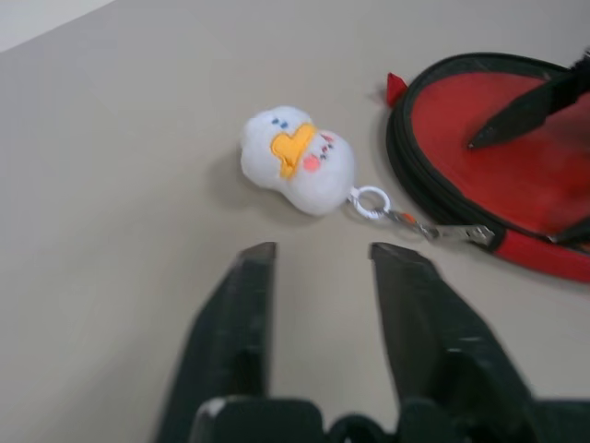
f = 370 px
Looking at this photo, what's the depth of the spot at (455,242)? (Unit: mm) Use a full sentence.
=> Seen from the camera, the spot at (455,242) lies at a depth of 206 mm.
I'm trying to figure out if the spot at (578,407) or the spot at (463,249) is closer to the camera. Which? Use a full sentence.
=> Looking at the spot at (578,407) and the spot at (463,249), what sits nearer the lens is the spot at (578,407).
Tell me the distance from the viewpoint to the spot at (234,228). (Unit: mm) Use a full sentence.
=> The spot at (234,228) has a depth from the camera of 208 mm.
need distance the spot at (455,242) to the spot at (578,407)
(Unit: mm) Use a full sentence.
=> The straight-line distance between the spot at (455,242) and the spot at (578,407) is 153 mm.
